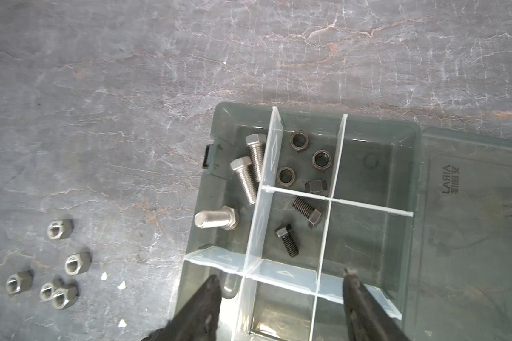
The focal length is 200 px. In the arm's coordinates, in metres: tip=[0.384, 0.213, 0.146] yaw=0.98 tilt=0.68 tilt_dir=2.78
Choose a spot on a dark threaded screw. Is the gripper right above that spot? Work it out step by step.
Dark threaded screw: at (282, 231)
Going straight down, the gripper lands at: (299, 248)
Offset right in the image ≈ -0.016 m
Offset up in the image ≈ 0.017 m
Image right, in the arm's axes = (cos(yaw), sin(yaw)) = (cos(0.98), sin(0.98)) = (0.557, 0.830)
Image up, in the arm's axes = (-sin(yaw), cos(yaw)) = (-0.830, 0.557)
Move = offset right × image right + offset up × image up = -0.016 × (0.557, 0.830) + 0.017 × (-0.830, 0.557) = (-0.023, -0.004) m
New position = tip + move = (0.384, 0.213) + (-0.023, -0.004) = (0.361, 0.209) m
Distance to move = √((-0.023)² + (-0.004)²) = 0.023 m
Lined up (within 0.02 m)? 0.023 ≥ 0.02, so no
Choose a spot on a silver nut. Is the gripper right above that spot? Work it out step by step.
Silver nut: at (77, 265)
Going straight down, the gripper lands at: (299, 248)
Offset right in the image ≈ -0.295 m
Offset up in the image ≈ -0.031 m
Image right, in the arm's axes = (cos(yaw), sin(yaw)) = (cos(0.98), sin(0.98)) = (0.557, 0.830)
Image up, in the arm's axes = (-sin(yaw), cos(yaw)) = (-0.830, 0.557)
Move = offset right × image right + offset up × image up = -0.295 × (0.557, 0.830) + (-0.031) × (-0.830, 0.557) = (-0.139, -0.262) m
New position = tip + move = (0.384, 0.213) + (-0.139, -0.262) = (0.245, -0.049) m
Distance to move = √((-0.139)² + (-0.262)²) = 0.297 m
Lined up (within 0.02 m)? 0.297 ≥ 0.02, so no
